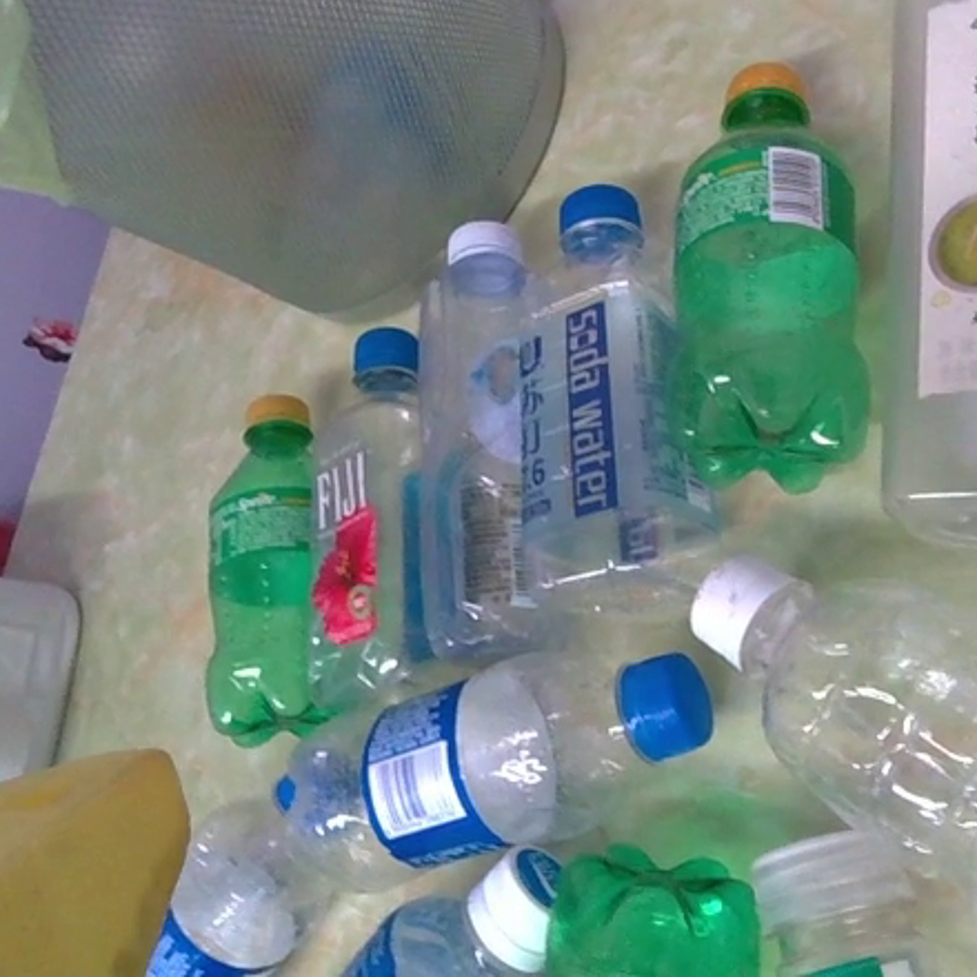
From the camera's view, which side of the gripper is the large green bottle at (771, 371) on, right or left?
right
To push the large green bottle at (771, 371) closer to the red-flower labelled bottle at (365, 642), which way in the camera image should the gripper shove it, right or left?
left
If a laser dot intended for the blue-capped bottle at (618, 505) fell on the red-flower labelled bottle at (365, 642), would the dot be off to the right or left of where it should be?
left
